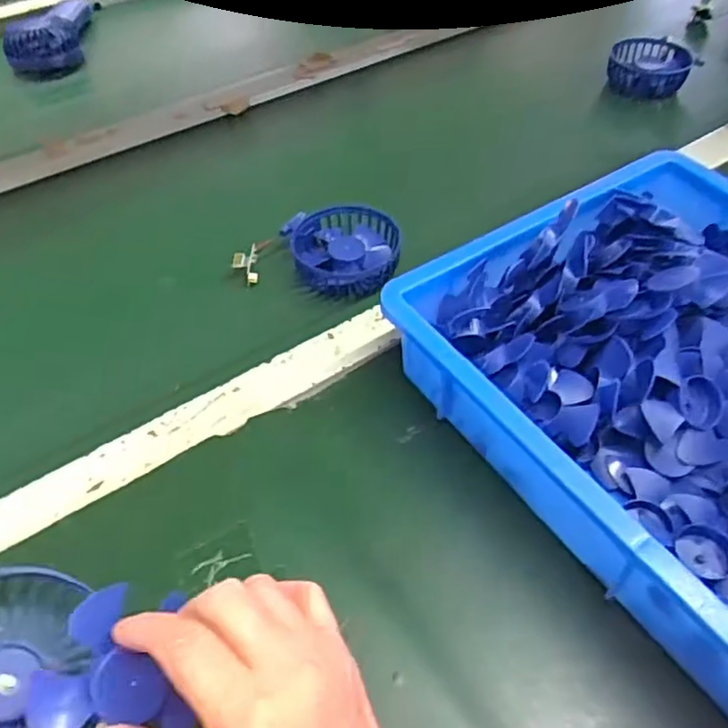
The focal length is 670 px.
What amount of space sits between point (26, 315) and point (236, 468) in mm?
273

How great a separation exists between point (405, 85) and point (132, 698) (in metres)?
0.675

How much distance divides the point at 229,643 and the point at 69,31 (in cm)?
81.8

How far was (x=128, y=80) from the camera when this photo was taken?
85.6cm

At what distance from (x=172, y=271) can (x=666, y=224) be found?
0.405 metres

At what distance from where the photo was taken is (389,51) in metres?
0.799

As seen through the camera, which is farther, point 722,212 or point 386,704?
point 722,212

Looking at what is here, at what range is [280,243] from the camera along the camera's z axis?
0.563m

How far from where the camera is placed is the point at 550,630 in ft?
1.242

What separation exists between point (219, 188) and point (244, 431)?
294 millimetres

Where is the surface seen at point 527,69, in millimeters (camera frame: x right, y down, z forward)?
(192, -346, 791)

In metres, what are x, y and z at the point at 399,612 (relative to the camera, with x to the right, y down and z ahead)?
(0.020, 0.140, 0.381)

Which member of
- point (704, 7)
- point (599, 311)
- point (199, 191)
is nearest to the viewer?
point (599, 311)

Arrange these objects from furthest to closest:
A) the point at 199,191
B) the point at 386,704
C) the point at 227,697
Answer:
1. the point at 199,191
2. the point at 386,704
3. the point at 227,697

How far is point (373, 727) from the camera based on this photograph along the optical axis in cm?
26.6

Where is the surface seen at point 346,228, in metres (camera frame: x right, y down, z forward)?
(-0.015, -0.113, 0.563)

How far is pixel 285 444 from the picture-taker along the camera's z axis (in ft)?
1.481

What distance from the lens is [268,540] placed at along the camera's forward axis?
40.2 centimetres

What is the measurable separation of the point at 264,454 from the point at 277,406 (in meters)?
0.040

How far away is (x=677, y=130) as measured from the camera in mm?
703

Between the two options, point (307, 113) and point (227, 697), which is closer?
point (227, 697)

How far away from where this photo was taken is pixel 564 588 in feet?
1.281

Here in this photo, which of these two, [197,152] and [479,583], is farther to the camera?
[197,152]
